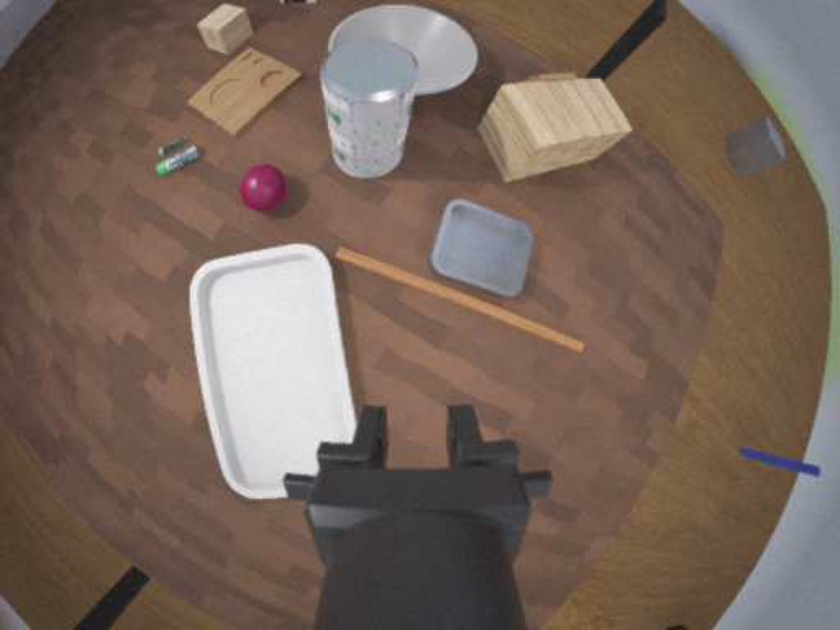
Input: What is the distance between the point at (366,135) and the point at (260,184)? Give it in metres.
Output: 0.10
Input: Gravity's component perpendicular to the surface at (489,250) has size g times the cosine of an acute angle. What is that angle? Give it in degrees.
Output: 0
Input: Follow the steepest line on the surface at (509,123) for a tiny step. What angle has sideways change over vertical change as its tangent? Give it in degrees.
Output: 0
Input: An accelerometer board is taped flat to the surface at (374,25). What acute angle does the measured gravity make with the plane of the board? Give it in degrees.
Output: 40
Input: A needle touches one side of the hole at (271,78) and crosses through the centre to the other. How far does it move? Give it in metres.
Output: 0.03
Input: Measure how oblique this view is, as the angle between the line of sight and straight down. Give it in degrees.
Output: 9
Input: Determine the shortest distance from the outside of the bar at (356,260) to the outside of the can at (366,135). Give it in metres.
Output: 0.07
